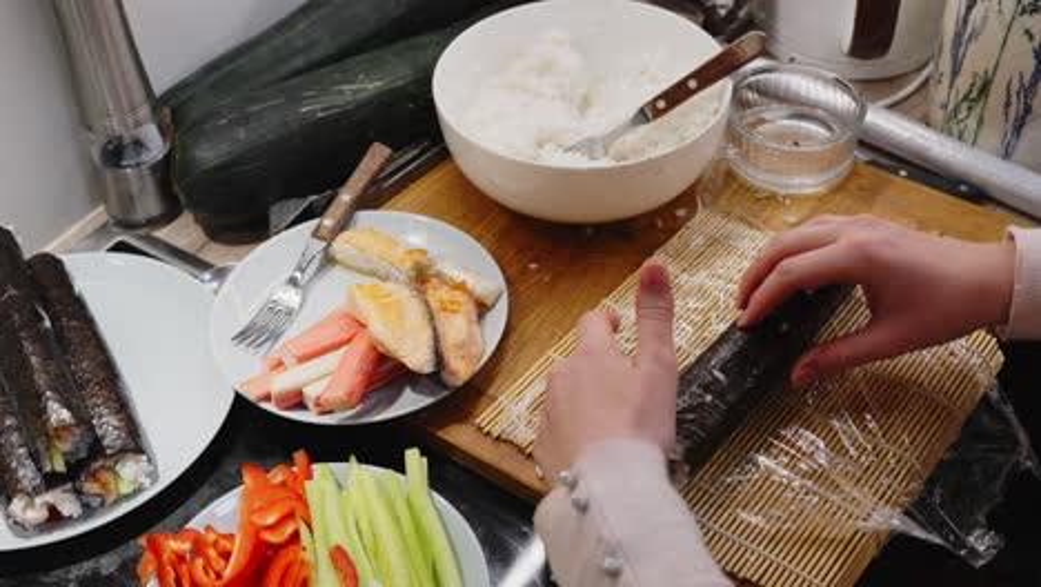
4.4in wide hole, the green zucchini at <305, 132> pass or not yes
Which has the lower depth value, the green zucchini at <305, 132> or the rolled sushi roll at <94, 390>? Of the green zucchini at <305, 132> and the rolled sushi roll at <94, 390>, the camera is closer to the rolled sushi roll.
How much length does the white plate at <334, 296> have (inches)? Physically, the white plate at <334, 296> is about 8.0in in length.
